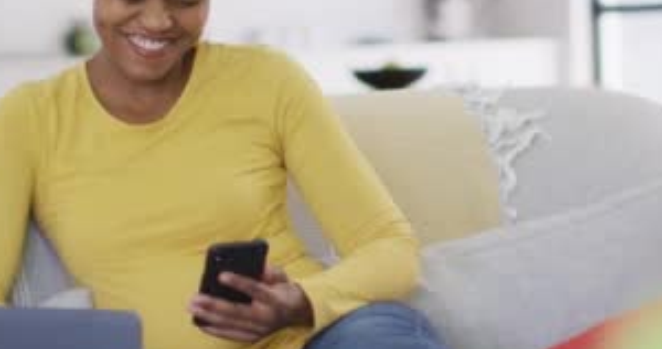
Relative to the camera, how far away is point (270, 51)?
2.73 m

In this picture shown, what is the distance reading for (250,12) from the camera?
7.79 meters

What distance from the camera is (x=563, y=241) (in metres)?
2.57

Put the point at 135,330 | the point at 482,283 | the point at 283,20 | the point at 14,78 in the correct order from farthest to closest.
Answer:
the point at 283,20
the point at 14,78
the point at 482,283
the point at 135,330

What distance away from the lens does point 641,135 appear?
2.82 meters

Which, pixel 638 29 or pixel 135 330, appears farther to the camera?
pixel 638 29

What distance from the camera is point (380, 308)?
246 centimetres

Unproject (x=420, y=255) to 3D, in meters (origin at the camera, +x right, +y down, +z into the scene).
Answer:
(0.11, 0.10, 2.59)

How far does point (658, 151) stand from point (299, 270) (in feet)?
1.88

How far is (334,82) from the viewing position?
24.4ft

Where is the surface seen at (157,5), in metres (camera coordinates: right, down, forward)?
(-0.22, -0.21, 2.61)

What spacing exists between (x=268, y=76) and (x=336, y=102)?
7.1 inches

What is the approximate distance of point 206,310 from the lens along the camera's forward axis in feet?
7.65

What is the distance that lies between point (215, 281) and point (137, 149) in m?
0.32

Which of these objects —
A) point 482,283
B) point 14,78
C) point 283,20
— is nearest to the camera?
point 482,283

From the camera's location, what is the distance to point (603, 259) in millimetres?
2588

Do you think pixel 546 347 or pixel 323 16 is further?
pixel 323 16

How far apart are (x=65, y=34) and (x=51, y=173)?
4742 mm

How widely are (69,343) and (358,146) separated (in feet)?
3.39

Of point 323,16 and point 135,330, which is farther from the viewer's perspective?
point 323,16

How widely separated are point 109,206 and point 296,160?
249 mm

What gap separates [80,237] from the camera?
251cm

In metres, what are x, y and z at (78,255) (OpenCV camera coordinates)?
(-0.31, 0.10, 2.52)
